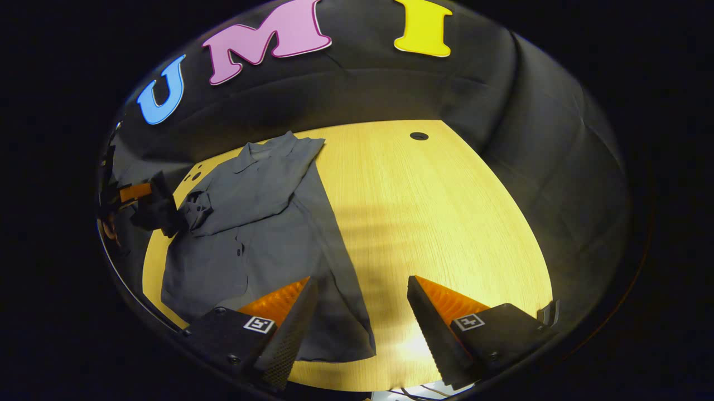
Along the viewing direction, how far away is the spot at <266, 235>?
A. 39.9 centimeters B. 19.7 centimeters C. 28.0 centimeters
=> C.
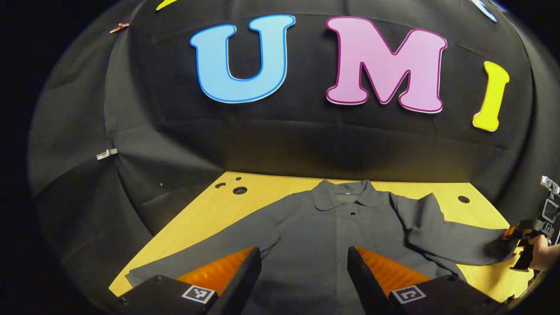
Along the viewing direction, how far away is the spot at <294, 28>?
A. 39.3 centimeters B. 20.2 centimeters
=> A.
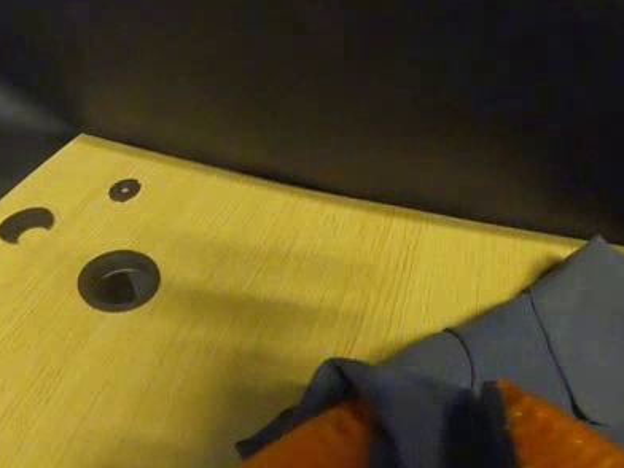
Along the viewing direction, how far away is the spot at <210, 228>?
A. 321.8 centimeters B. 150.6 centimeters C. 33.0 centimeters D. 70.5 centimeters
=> C.
